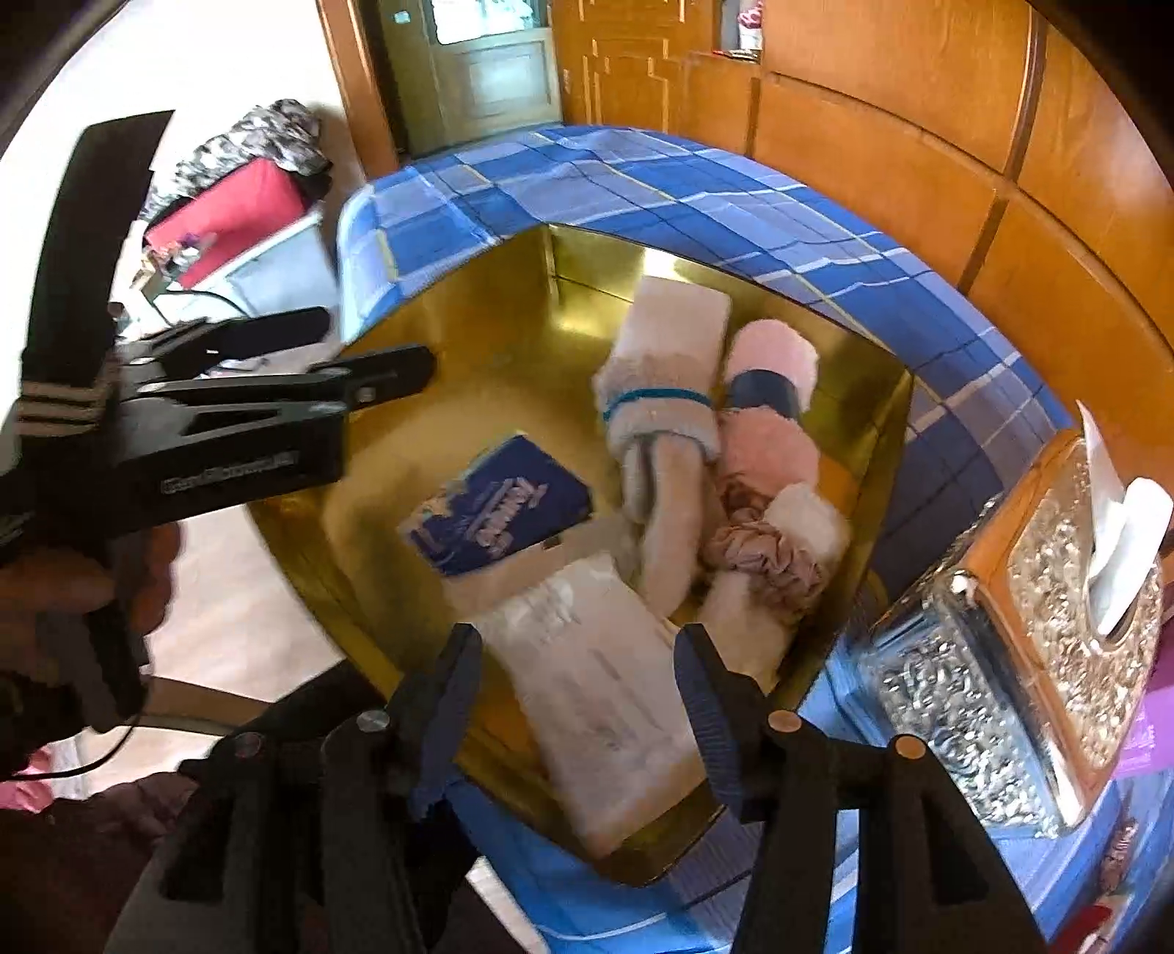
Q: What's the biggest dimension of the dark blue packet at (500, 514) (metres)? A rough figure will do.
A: around 0.07 metres
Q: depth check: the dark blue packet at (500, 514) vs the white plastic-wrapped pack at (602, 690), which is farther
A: the dark blue packet
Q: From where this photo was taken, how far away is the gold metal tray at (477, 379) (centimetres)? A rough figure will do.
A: around 27 centimetres
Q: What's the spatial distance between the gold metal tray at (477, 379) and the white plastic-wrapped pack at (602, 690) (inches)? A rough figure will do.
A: around 8 inches
